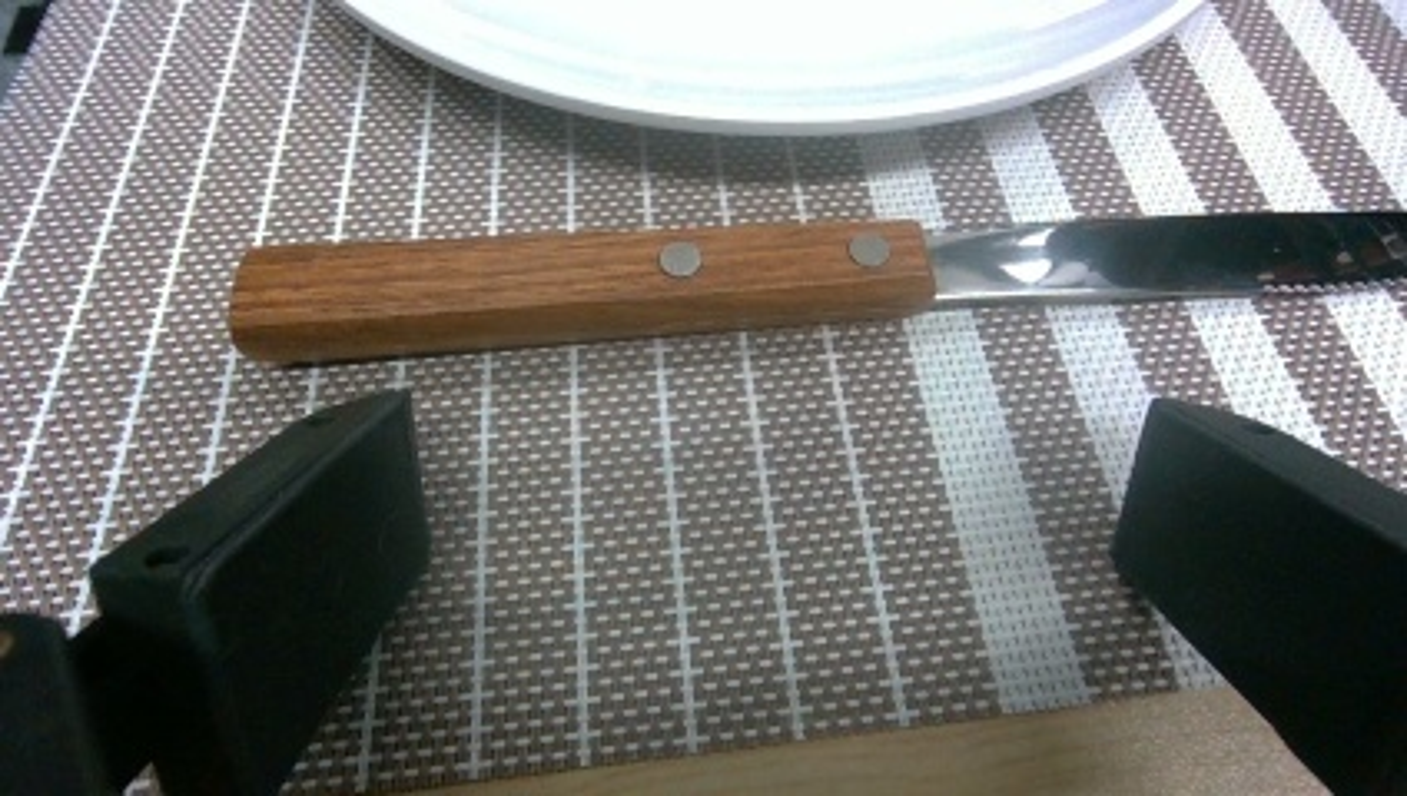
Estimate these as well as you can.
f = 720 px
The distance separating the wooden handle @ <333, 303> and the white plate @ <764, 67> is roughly 8 cm.
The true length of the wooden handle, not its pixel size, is 10 cm.
